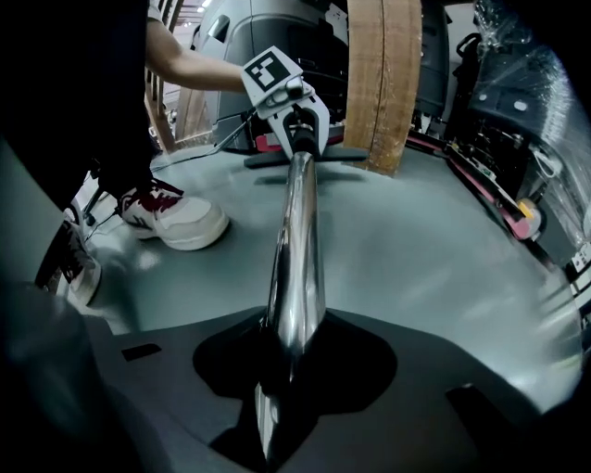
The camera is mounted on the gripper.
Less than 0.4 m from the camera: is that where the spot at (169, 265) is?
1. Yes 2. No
1

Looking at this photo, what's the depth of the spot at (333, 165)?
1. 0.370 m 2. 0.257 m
1

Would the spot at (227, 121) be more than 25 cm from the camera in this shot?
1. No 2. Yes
2

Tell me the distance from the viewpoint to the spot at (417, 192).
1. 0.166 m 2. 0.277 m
2

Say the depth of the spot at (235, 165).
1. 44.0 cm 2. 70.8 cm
1

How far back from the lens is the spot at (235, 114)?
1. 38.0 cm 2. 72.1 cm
1

